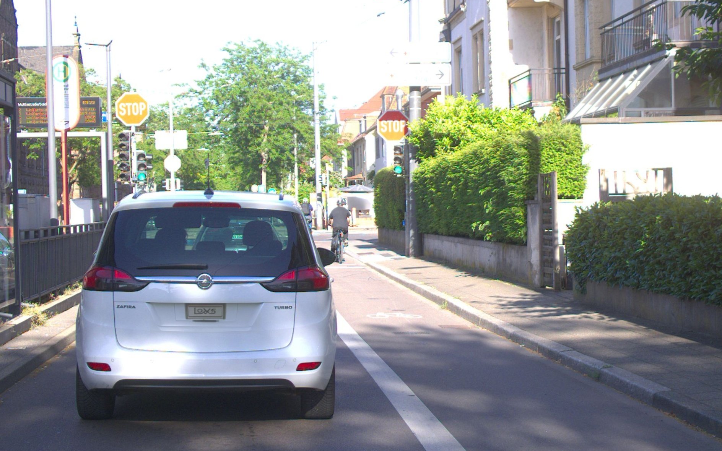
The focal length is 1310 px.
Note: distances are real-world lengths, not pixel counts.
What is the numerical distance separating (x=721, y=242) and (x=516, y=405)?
3866mm

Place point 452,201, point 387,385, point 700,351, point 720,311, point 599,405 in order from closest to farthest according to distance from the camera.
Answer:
point 599,405 → point 387,385 → point 700,351 → point 720,311 → point 452,201

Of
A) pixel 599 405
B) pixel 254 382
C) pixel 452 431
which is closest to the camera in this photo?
pixel 254 382

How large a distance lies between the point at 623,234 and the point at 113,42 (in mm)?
13851

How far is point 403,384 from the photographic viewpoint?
11388mm

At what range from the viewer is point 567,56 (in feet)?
136

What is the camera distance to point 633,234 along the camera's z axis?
51.7 feet

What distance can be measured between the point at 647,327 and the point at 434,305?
6569mm

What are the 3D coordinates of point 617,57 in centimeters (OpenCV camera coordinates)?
(683, -444, 3485)

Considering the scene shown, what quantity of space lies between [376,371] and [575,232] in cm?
967

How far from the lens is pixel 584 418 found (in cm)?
949

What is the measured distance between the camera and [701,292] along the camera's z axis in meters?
13.6

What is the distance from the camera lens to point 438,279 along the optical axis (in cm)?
2470

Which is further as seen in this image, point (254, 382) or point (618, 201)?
point (618, 201)

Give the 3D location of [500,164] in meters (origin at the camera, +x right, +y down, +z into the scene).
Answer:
(2.56, -1.11, 24.00)

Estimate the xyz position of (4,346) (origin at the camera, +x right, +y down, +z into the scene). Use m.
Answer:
(-3.44, 1.16, 12.62)

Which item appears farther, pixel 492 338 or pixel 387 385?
pixel 492 338

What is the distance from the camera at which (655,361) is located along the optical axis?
1198cm

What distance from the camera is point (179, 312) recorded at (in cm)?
840

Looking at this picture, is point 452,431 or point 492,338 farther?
point 492,338

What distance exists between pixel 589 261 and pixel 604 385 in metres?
6.64

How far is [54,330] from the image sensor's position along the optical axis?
48.2 feet

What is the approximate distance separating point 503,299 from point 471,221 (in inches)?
337
